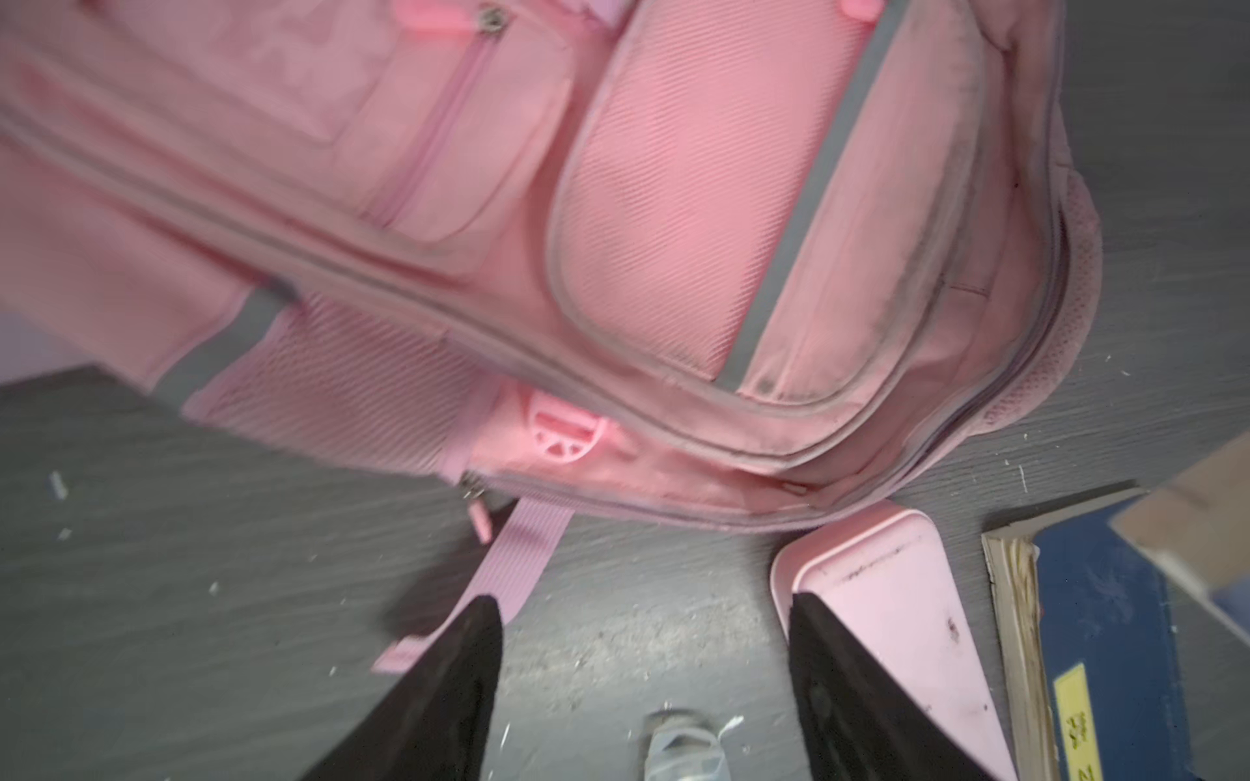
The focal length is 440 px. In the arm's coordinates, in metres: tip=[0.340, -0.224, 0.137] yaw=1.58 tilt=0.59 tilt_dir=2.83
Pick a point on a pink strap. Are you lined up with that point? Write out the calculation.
Pink strap: at (518, 557)
Where the gripper would land: (578, 511)
Gap right in the picture ≈ -0.028 m
Gap up in the picture ≈ -0.018 m
Picture right, in the arm's axes = (cos(yaw), sin(yaw)) = (cos(1.58), sin(1.58)) = (-0.009, 1.000)
Picture up, in the arm's axes = (-sin(yaw), cos(yaw)) = (-1.000, -0.009)
Move = gap right * picture right + gap up * picture up = -0.028 * (-0.009, 1.000) + (-0.018) * (-1.000, -0.009) = (0.018, -0.028) m
Target = tip + move = (0.340, -0.224) + (0.018, -0.028) = (0.358, -0.252) m
Length of the move = sqrt(0.018^2 + (-0.028)^2) = 0.033 m
Lined up (within 0.02 m)? 0.033 >= 0.02, so no
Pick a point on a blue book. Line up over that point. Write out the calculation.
Blue book: at (1096, 698)
Where the gripper would land: (578, 511)
Gap right in the picture ≈ 0.311 m
Gap up in the picture ≈ -0.116 m
Picture right, in the arm's axes = (cos(yaw), sin(yaw)) = (cos(1.58), sin(1.58)) = (-0.009, 1.000)
Picture up, in the arm's axes = (-sin(yaw), cos(yaw)) = (-1.000, -0.009)
Move = gap right * picture right + gap up * picture up = 0.311 * (-0.009, 1.000) + (-0.116) * (-1.000, -0.009) = (0.113, 0.312) m
Target = tip + move = (0.340, -0.224) + (0.113, 0.312) = (0.453, 0.088) m
Length of the move = sqrt(0.113^2 + 0.312^2) = 0.332 m
Lined up to begin with (within 0.02 m)? 0.332 >= 0.02, so no
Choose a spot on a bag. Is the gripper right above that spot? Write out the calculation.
Bag: at (384, 226)
Where the gripper would land: (578, 511)
Gap right in the picture ≈ -0.075 m
Gap up in the picture ≈ 0.106 m
Picture right, in the arm's axes = (cos(yaw), sin(yaw)) = (cos(1.58), sin(1.58)) = (-0.009, 1.000)
Picture up, in the arm's axes = (-sin(yaw), cos(yaw)) = (-1.000, -0.009)
Move = gap right * picture right + gap up * picture up = -0.075 * (-0.009, 1.000) + 0.106 * (-1.000, -0.009) = (-0.105, -0.076) m
Target = tip + move = (0.340, -0.224) + (-0.105, -0.076) = (0.235, -0.300) m
Length of the move = sqrt((-0.105)^2 + (-0.076)^2) = 0.130 m
Lined up (within 0.02 m)? 0.130 >= 0.02, so no
